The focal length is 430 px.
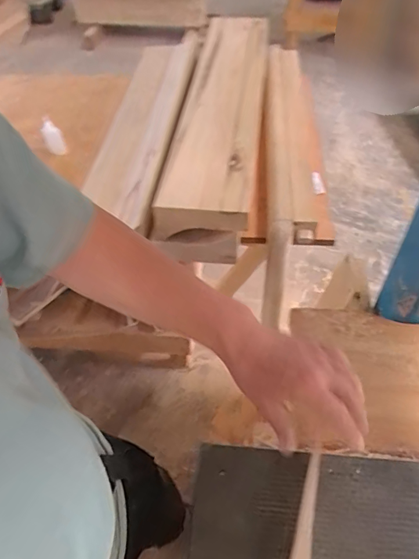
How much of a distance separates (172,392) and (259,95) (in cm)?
96.7

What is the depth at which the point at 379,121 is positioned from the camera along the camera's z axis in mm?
2006

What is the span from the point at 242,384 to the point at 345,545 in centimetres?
18.7

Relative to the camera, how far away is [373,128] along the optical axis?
2.044 metres

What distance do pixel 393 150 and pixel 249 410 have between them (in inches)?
58.15

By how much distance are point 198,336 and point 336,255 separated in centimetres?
151.4

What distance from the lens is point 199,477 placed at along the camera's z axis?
486 mm

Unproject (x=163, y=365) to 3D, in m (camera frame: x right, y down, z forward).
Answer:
(-0.161, 0.302, 1.524)

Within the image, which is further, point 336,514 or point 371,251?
point 371,251

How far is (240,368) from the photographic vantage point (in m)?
0.434

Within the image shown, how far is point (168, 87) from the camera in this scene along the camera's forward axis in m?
1.201

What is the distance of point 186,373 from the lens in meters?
1.499

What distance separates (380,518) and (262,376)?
19.4 cm

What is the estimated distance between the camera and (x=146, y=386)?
4.893 feet

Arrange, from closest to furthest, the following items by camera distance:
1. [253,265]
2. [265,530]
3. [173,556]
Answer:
[265,530] < [253,265] < [173,556]

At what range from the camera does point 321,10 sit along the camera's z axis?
7.167 ft

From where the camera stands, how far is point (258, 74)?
3.479ft

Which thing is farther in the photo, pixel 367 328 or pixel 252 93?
pixel 252 93

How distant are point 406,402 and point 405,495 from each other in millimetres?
108

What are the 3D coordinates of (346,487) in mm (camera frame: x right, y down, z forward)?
(147, 223, 465)

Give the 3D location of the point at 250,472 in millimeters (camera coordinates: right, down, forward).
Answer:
(45, 213, 476)

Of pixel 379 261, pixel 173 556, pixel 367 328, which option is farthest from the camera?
pixel 379 261

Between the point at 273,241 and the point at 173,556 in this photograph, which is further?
the point at 173,556
